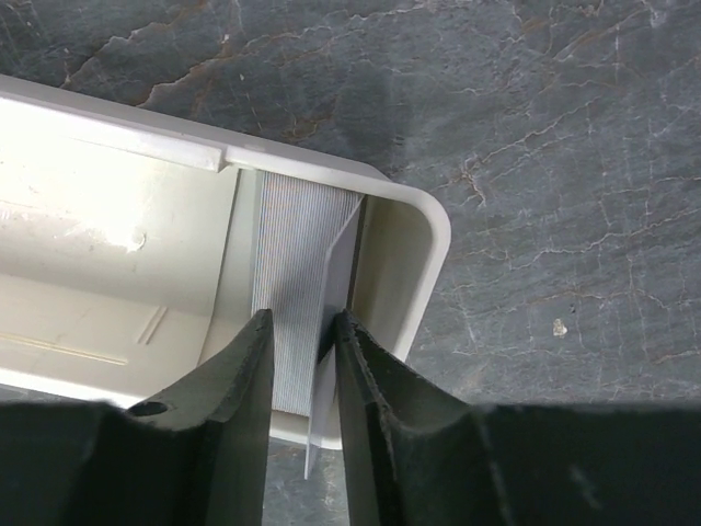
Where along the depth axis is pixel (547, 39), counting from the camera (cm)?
approx. 18.2 centimetres

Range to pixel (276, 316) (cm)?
approx. 14.9 centimetres

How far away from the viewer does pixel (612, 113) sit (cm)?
approx. 19.4 centimetres

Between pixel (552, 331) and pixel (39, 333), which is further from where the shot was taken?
pixel (552, 331)

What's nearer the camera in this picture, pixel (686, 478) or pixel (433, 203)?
pixel (686, 478)

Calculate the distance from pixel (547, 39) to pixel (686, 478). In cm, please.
approx. 18.4 centimetres

